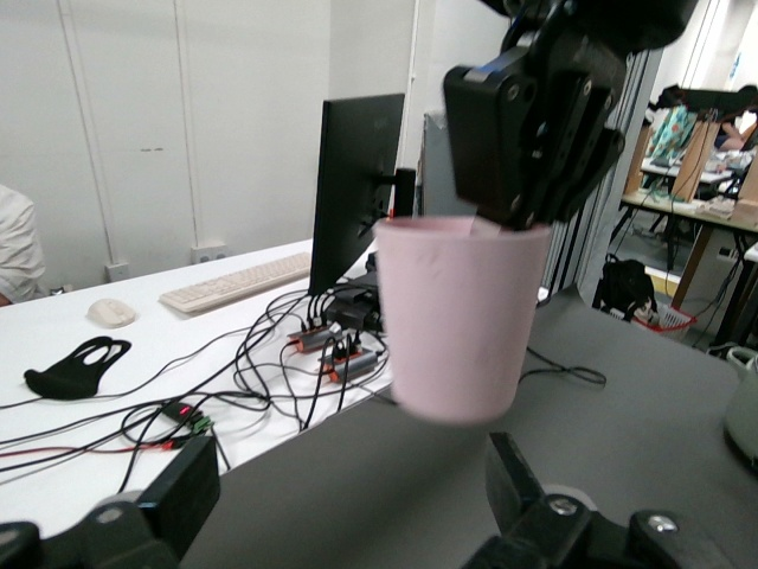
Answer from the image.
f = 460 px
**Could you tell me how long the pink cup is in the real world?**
Approximately 12.4 cm.

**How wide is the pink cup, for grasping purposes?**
Approximately 7.8 cm.

